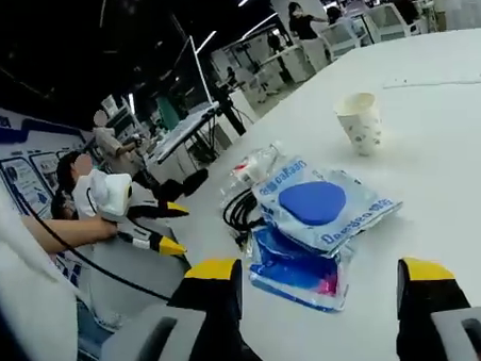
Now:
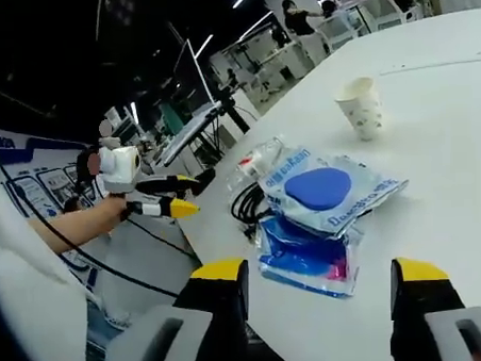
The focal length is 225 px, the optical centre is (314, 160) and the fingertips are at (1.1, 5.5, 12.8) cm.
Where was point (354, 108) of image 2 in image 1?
[354, 123]
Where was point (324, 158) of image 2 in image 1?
[319, 170]
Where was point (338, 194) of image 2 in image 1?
[333, 210]
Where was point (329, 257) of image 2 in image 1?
[320, 271]
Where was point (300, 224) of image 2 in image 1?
[293, 238]
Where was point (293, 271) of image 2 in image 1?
[283, 282]
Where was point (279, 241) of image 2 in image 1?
[270, 252]
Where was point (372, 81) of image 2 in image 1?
[374, 98]
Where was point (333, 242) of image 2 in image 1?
[326, 259]
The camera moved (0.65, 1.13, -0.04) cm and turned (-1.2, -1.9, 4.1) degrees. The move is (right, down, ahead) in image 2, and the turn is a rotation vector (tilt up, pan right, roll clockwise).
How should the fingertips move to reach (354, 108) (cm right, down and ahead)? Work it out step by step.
Same point in image 1: (354, 123)
Lens distortion: small
Without the rotation = (354, 123) rotated by (1.2, 1.9, -4.1) degrees = (359, 115)
Shift in y = 115 − 108 = 7 px, too small to triangulate
Estimated depth ≈ 31.1 cm
Right of the camera ≈ 5.8 cm
Down from the camera ≈ -7.5 cm
Offset = (right, down, depth) − fingertips = (5.8, -7.5, 31.1) − (1.1, 5.5, 12.8) = (4.7, -13.0, 18.3) cm
Is that point where the fingertips would close? no
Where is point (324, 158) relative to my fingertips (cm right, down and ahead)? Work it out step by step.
Same point in image 1: (319, 170)
Lens distortion: small
Without the rotation = (319, 170) rotated by (1.2, 1.9, -4.1) degrees = (327, 165)
Shift in y = 165 − 158 = 7 px, too small to triangulate
Estimated depth ≈ 35.2 cm
Right of the camera = (x − centre x) × depth ÷ focal length = (324 − 314) × 35.2 ÷ 225 = 1.6 cm
Down from the camera = (y − centre y) × depth ÷ focal length = (158 − 160) × 35.2 ÷ 225 = -0.3 cm
Offset = (right, down, depth) − fingertips = (1.6, -0.3, 35.2) − (1.1, 5.5, 12.8) = (0.5, -5.8, 22.4) cm
Is that point where the fingertips would close? no
